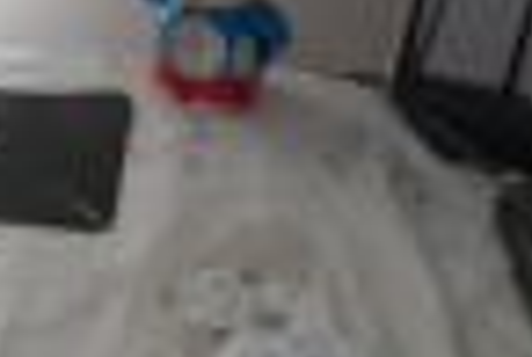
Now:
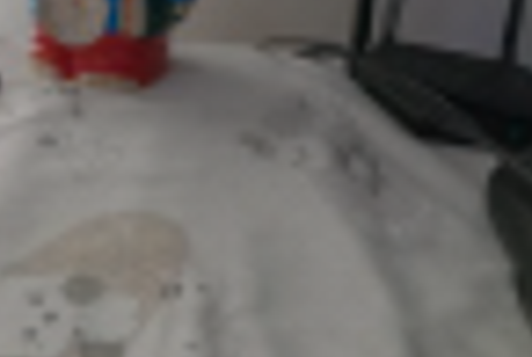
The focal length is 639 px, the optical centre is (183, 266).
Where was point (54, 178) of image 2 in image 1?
[206, 193]
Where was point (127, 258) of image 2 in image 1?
[272, 256]
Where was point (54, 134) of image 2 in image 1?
[196, 156]
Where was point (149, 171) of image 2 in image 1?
[269, 188]
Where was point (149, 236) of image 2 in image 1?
[282, 240]
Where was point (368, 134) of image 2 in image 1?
[410, 157]
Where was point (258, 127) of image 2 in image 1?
[333, 151]
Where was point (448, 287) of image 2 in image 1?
[470, 277]
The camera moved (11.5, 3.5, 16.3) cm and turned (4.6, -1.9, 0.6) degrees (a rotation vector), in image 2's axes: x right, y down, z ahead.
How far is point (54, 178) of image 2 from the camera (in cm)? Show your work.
Match in image 1: (206, 193)
Lens distortion: small
Without the rotation = (206, 193) rotated by (-4.6, 1.9, -0.6) degrees = (227, 244)
Disparity in x = 227 - 54 = 173 px
Pixels from centre = 227 - 183 = 44 px
Depth = (focal length * move right - pixels from centre * move ahead) / disparity = (639 * 11.5 - 44 * 16.3) / 173 = (7348.5 - 717.2) / 173 = 6631.3 / 173 = 38.3 cm
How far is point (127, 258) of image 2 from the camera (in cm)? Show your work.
Match in image 1: (272, 256)
Lens distortion: small
Without the rotation = (272, 256) rotated by (-4.6, 1.9, -0.6) degrees = (294, 306)
Disparity in x = 294 - 127 = 167 px
Pixels from centre = 294 - 183 = 111 px
Depth = (focal length * move right - pixels from centre * move ahead) / disparity = (639 * 11.5 - 111 * 16.3) / 167 = (7348.5 - 1809.3) / 167 = 5539.2 / 167 = 33.2 cm
